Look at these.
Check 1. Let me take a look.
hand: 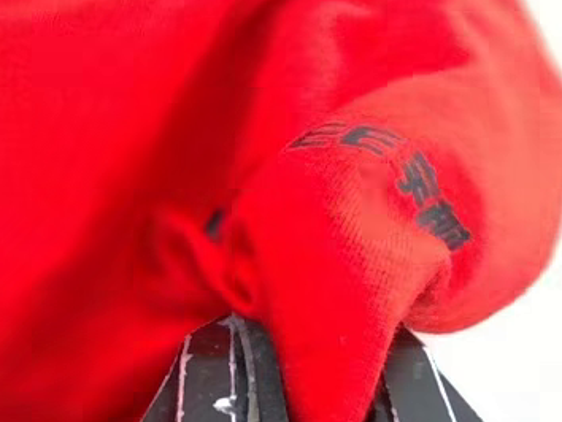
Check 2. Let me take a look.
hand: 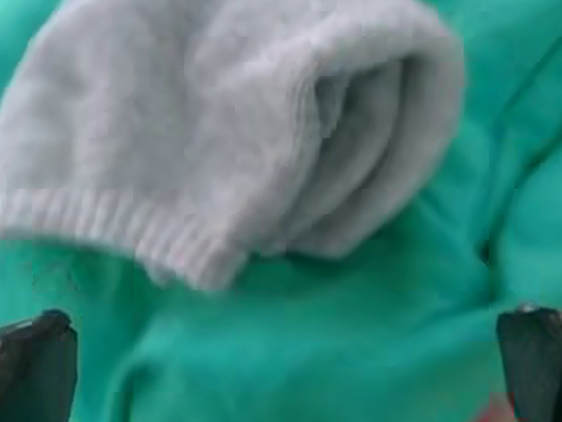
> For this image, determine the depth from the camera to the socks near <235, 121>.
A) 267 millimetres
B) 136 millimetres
B)
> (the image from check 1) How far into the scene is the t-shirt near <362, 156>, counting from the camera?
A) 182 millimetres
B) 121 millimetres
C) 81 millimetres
C)
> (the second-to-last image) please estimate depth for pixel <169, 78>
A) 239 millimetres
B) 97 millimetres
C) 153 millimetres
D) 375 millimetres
B)
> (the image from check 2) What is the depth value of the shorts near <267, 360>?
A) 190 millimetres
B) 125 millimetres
B)
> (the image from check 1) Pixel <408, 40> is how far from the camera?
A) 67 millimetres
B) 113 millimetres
B)
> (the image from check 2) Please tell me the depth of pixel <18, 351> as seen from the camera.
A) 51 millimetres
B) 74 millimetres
B)
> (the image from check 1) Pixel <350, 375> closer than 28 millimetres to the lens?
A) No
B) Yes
A)
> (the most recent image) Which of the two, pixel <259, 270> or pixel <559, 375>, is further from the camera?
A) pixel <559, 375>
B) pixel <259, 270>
B)
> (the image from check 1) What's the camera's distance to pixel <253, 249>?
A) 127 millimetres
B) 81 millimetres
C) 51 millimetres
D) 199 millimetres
B)
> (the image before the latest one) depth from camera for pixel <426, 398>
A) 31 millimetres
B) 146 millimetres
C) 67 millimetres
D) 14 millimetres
C)
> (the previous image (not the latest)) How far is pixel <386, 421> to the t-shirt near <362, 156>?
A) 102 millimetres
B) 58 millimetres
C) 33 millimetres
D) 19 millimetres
C)
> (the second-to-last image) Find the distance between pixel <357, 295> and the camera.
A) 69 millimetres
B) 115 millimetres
A)
